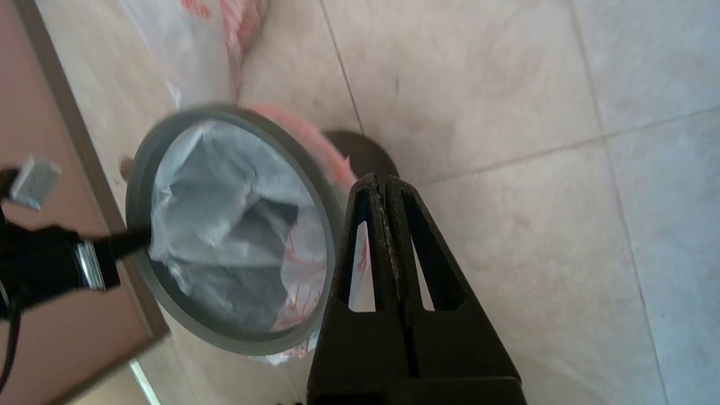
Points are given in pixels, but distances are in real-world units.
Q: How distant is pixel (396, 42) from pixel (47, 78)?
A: 75.8 centimeters.
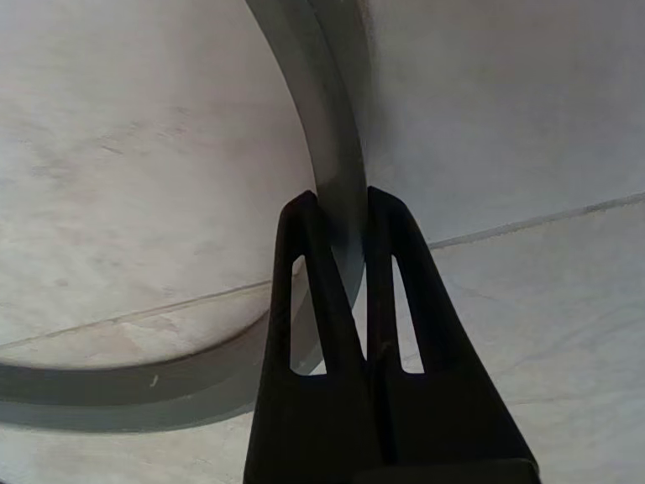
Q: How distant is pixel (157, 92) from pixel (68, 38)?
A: 2.3 centimeters.
